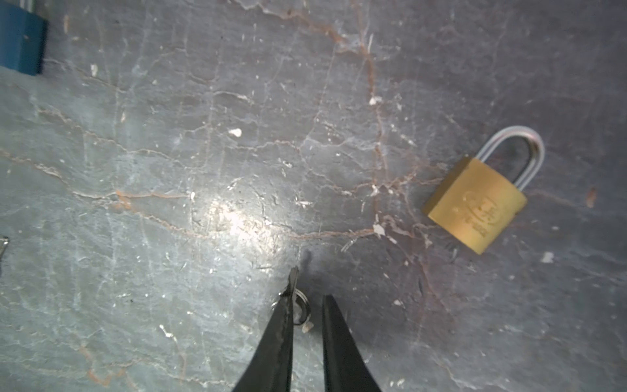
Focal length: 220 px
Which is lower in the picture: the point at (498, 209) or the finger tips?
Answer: the finger tips
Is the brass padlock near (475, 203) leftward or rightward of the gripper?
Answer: right
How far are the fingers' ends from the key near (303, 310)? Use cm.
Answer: 0.8 centimeters
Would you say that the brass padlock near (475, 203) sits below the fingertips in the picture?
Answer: no
